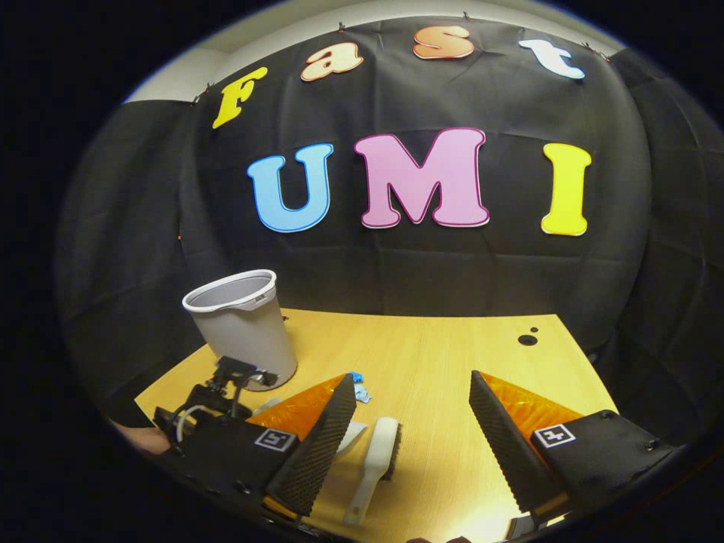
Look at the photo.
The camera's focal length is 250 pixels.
**Question:** Is the surface at (x=211, y=323) nearer the camera than the surface at (x=425, y=102) is? (Y/N)
**Answer:** Y

**Question:** Give me the range from the camera to the bin at (x=243, y=324).
**Answer:** 383 millimeters

**Question:** Is the surface at (x=428, y=151) in front of the surface at (x=237, y=339), as seen from the camera? (Y/N)
**Answer:** N

